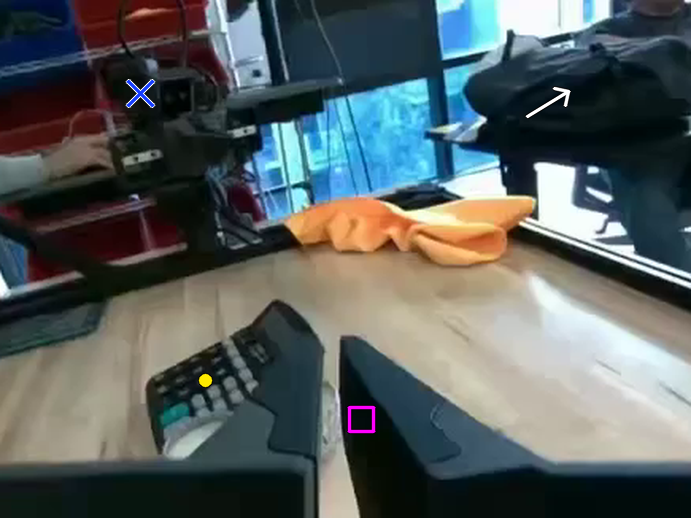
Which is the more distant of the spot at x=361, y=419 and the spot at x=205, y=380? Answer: the spot at x=205, y=380
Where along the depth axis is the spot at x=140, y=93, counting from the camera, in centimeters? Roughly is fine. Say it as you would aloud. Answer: fifty-nine centimetres
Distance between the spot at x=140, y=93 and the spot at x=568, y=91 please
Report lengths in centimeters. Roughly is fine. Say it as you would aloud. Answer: ninety-four centimetres
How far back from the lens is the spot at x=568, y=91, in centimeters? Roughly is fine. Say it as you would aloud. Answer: one hundred seventeen centimetres
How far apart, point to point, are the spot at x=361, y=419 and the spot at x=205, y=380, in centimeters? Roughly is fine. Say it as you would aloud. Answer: thirty-five centimetres
